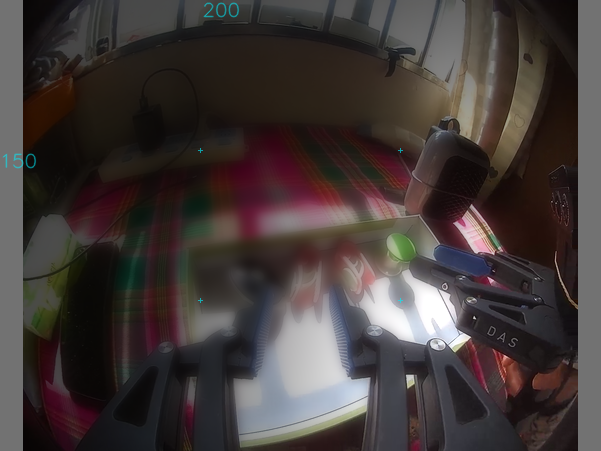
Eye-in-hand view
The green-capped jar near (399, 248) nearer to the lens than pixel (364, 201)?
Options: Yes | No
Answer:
Yes
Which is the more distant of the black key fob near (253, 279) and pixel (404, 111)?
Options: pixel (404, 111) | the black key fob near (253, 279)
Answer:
pixel (404, 111)
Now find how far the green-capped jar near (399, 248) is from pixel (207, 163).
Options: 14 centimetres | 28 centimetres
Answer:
28 centimetres
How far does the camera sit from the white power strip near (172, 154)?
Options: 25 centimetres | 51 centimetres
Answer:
25 centimetres
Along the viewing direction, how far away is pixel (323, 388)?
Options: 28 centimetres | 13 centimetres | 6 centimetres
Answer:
13 centimetres
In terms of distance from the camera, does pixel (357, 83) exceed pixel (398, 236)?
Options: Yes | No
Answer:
Yes
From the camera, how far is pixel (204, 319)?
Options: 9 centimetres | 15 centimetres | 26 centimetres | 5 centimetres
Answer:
15 centimetres
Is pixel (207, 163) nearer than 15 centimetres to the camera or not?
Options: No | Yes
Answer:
No
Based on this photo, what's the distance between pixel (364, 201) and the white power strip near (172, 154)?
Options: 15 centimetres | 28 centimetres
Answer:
28 centimetres
